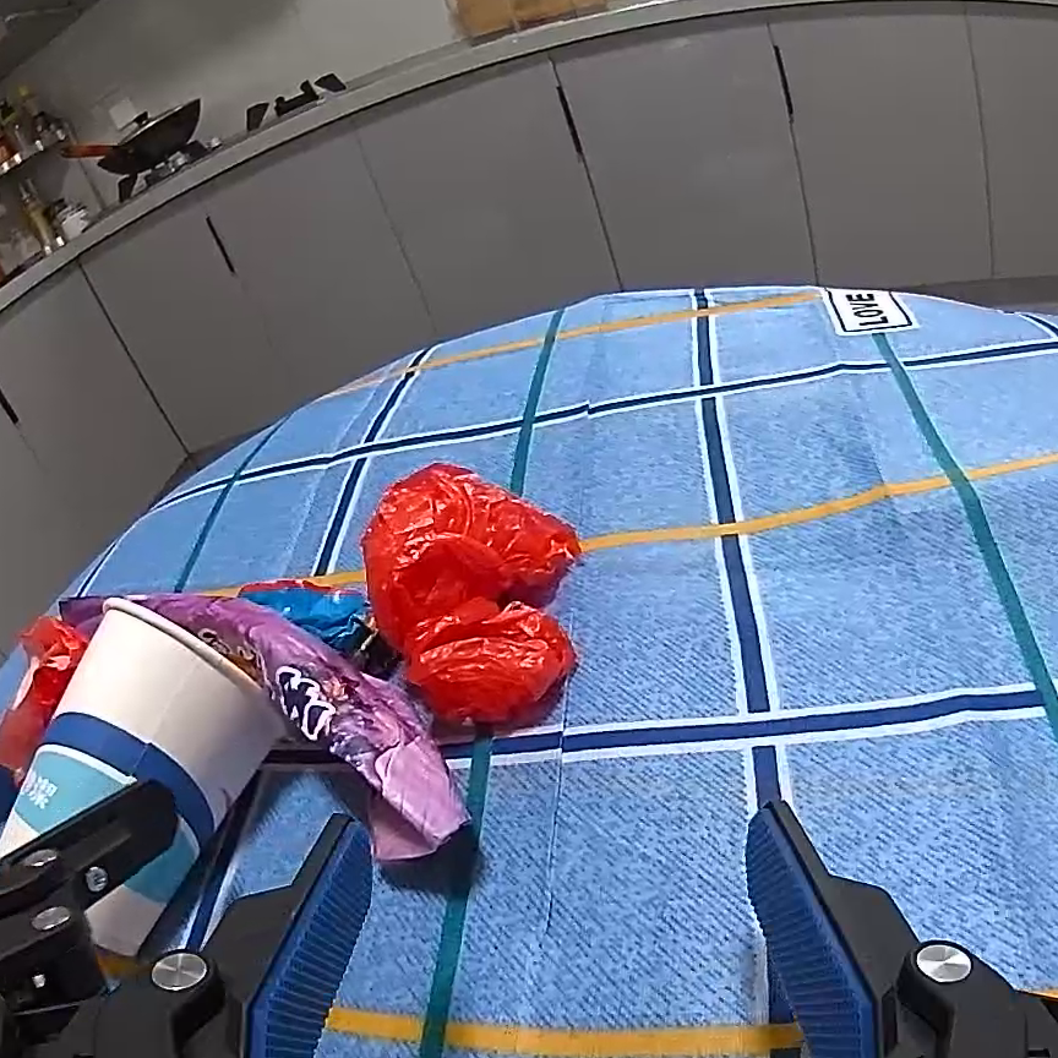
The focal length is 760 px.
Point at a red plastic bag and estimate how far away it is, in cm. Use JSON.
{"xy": [486, 664], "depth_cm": 20.1}
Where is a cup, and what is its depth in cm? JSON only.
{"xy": [153, 703], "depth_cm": 17.8}
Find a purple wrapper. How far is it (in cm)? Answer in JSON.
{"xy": [330, 703], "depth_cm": 17.8}
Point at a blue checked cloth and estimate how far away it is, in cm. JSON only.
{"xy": [990, 532], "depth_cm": 19.8}
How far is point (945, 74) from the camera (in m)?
1.040
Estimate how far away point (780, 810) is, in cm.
10.8
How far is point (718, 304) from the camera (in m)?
0.344
